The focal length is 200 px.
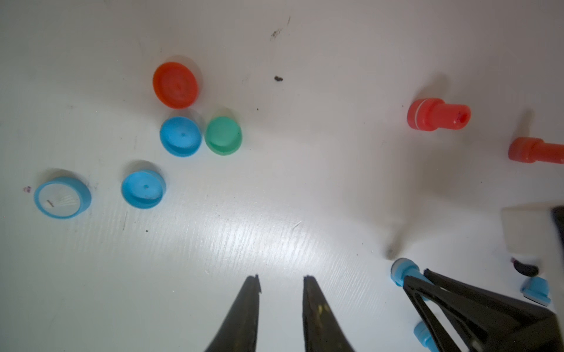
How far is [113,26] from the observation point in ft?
0.387

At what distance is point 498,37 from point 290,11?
0.200 meters

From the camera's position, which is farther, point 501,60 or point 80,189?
point 501,60

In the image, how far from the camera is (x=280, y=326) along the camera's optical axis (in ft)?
0.704

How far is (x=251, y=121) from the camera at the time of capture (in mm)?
151

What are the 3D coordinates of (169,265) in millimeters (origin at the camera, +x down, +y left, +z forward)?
(73, 94, 166)

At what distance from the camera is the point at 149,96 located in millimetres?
132

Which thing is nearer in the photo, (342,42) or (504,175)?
(342,42)

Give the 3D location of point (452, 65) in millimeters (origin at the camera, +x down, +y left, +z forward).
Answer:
(-92, -156, 179)

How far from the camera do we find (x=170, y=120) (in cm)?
13.3

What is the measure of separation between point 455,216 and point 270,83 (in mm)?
257

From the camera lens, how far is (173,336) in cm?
18.5

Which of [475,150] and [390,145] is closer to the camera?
[390,145]

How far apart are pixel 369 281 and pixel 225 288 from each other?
0.161 meters

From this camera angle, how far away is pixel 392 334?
267 mm

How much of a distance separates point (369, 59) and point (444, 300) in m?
0.198

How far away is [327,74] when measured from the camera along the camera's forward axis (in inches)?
6.09

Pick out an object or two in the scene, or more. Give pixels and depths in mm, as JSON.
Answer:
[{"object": "orange-red cap", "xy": [175, 85], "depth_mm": 131}, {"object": "green cap", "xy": [223, 135], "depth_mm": 146}]
